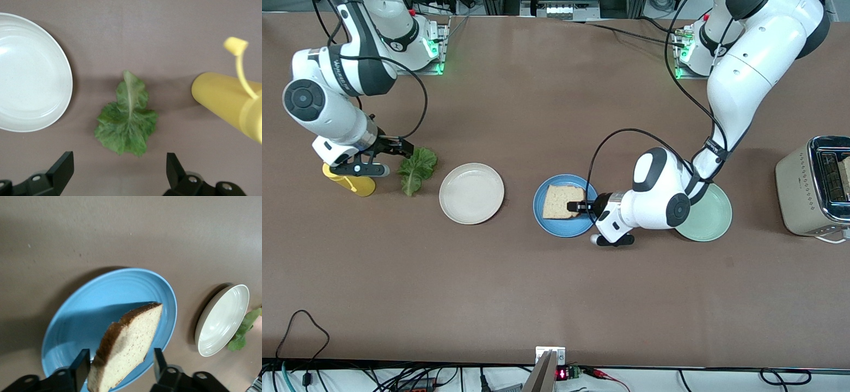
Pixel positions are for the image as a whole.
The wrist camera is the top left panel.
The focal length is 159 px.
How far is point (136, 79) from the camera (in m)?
0.282
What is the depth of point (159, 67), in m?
0.294
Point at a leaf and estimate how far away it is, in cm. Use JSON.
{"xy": [127, 122], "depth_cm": 30.0}
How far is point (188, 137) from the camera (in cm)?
33.7
